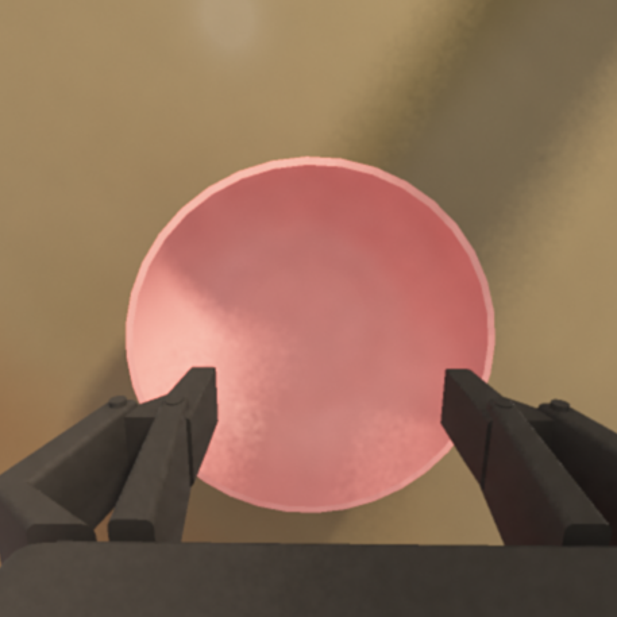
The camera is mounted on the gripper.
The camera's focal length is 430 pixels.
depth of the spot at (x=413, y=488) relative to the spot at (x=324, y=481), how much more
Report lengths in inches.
1.8 in
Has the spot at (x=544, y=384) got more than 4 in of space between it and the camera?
Yep
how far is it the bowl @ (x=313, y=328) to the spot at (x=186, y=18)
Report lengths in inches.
6.6 in
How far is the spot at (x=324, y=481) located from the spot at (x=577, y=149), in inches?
8.6 in
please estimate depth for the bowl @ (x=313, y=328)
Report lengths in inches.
9.3 in
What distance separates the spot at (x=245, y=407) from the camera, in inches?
9.3 in
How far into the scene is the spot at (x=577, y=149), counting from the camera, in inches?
8.9 in
